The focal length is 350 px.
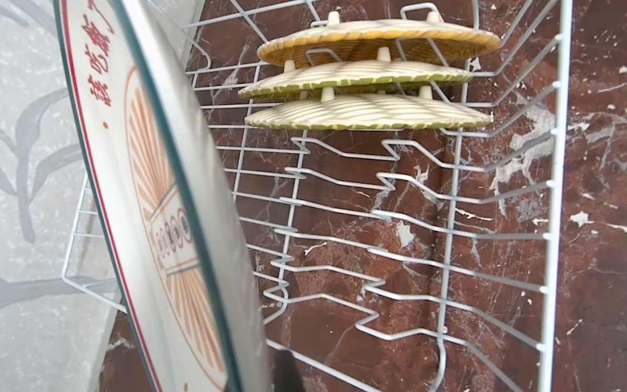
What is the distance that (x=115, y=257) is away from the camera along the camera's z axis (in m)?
0.181

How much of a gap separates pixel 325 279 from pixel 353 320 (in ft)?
0.144

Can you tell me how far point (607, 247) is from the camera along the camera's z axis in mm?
282

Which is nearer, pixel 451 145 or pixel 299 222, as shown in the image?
pixel 451 145

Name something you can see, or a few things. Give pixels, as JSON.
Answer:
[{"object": "white plate", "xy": [146, 181]}]

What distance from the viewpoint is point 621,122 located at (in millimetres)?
288

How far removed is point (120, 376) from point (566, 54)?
579 mm

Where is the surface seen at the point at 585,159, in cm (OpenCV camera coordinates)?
(20.1, -2.7, 29.4)

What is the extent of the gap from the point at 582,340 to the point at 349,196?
198 mm

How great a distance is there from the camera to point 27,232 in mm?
412

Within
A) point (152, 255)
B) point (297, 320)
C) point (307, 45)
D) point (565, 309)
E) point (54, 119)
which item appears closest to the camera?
point (152, 255)

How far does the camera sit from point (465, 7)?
0.347m

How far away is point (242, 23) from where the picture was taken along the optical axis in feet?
1.558

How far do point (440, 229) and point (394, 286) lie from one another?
2.70 inches

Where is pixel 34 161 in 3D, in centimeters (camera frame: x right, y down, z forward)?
(-35.3, -4.0, 40.2)

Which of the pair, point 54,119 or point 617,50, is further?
point 54,119

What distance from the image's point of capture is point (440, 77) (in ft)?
0.727

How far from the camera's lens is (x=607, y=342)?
27.6cm
